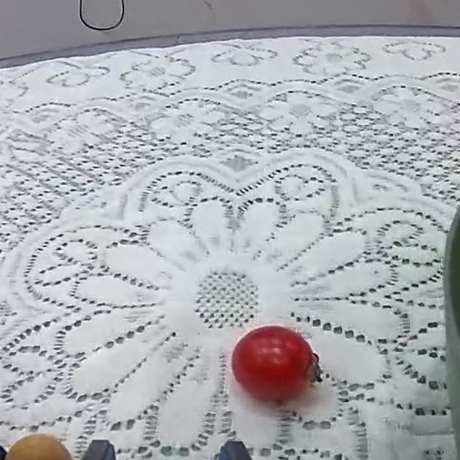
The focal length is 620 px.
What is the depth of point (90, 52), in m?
1.68
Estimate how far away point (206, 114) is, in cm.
40.6
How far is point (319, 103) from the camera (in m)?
0.40
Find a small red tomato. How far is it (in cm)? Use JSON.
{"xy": [273, 363], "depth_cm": 22.3}
